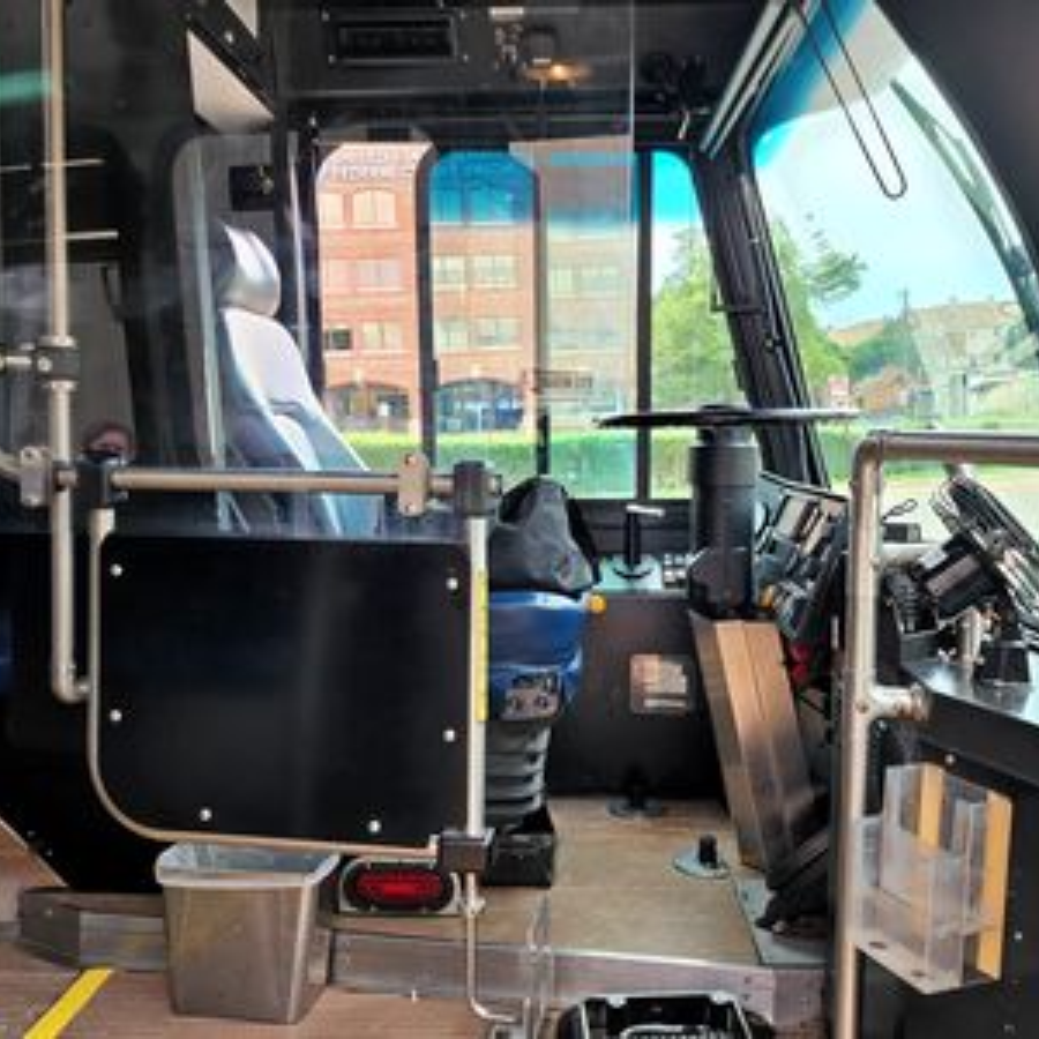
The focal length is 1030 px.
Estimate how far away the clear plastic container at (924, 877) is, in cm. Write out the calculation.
Opposite edges: (938, 765), (924, 993)
Actual size ≈ 32.9 cm
Apparent size = sqrt((938 - 924)^2 + (993 - 765)^2) = 228 px
Depth = focal length * actual size / apparent size = 1030 * 32.9 / 228 = 148.6 cm
